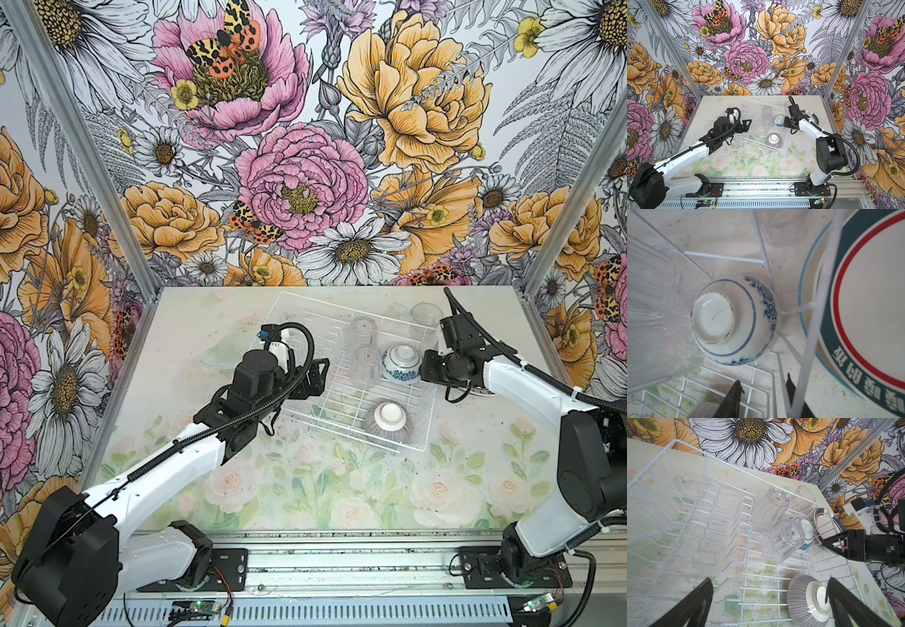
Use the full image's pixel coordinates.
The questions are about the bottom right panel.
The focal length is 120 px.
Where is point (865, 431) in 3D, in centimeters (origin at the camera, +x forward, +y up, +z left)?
(53.9, 41.7, -49.1)

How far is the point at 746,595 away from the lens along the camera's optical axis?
0.264m

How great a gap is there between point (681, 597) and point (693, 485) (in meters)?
0.262

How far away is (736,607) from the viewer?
0.246 metres

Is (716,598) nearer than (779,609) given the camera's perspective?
Yes

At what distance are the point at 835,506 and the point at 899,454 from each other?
1.111 ft

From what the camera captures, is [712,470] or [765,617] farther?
[712,470]

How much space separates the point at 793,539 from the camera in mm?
255

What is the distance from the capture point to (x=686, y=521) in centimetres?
28.4

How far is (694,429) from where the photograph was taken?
0.365 meters

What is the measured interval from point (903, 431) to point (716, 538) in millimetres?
838

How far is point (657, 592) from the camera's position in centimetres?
21.0

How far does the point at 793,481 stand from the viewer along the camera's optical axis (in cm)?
62.6

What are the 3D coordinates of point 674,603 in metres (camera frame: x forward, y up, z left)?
(0.212, -0.129, 0.157)

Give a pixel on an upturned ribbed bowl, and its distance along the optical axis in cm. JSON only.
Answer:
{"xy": [803, 600], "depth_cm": 24.7}

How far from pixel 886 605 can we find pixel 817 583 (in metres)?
0.449

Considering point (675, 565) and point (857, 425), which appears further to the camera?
point (857, 425)

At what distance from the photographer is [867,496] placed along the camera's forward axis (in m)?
0.585
